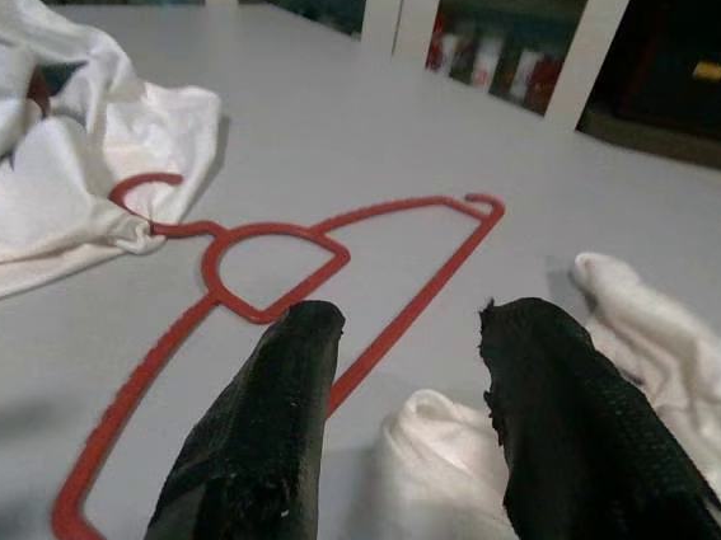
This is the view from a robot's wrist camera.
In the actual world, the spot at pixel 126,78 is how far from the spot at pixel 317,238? A straight line from the spot at pixel 126,78 to the spot at pixel 317,238 would be 9.3 in long.
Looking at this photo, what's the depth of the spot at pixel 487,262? The camera depth at the spot at pixel 487,262 is 12.3 in.
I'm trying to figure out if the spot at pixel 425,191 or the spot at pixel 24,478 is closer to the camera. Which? Between the spot at pixel 425,191 and the spot at pixel 24,478, the lens is nearest to the spot at pixel 24,478.
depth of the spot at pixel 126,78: From the viewpoint of this photo, the spot at pixel 126,78 is 16.2 in away.
